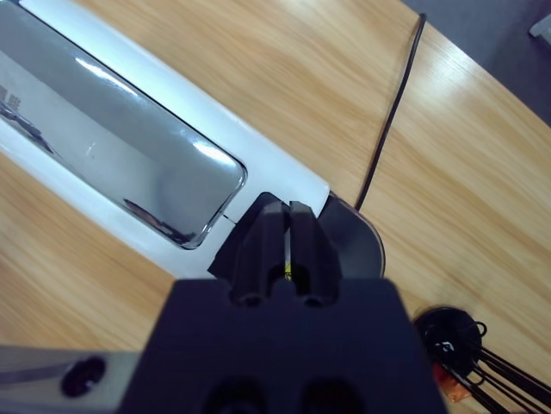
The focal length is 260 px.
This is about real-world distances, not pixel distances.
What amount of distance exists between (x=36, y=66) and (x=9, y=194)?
1.002 feet

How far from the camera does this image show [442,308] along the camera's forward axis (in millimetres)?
349

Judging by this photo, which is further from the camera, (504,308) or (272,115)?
(504,308)

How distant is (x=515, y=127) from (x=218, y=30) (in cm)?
43.1

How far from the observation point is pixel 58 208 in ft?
1.06

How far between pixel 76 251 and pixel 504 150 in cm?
59.7

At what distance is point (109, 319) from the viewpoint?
1.083 ft

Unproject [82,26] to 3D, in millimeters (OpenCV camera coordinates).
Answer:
(-104, -100, 128)

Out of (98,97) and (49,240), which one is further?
(49,240)

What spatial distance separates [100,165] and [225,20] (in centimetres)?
31.1

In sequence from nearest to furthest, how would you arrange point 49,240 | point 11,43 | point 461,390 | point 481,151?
1. point 11,43
2. point 461,390
3. point 49,240
4. point 481,151

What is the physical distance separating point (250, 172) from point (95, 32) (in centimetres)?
11.2

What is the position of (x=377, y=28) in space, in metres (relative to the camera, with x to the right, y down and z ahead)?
(0.129, -0.258, 0.342)

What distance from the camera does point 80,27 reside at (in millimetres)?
127

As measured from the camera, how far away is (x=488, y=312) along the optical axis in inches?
14.22

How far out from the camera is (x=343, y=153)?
0.34 metres

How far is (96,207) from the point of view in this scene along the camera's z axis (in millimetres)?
127

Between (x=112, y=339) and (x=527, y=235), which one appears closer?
(x=112, y=339)

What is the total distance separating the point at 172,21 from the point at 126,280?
1.114 feet

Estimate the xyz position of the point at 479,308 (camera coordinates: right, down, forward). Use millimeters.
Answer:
(281, 126, 360)

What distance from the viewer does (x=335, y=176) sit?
1.127ft

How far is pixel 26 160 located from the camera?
5.06 inches

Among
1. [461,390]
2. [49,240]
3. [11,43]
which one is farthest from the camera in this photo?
[49,240]
